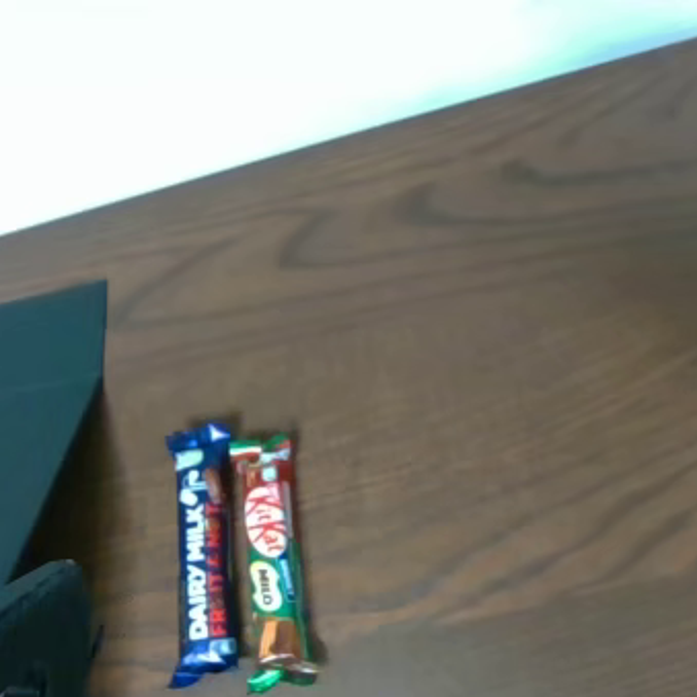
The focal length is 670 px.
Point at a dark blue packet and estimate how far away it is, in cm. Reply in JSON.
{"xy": [198, 445], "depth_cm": 41.0}
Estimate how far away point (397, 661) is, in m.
0.360
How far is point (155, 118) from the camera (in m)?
0.477
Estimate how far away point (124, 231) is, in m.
0.510
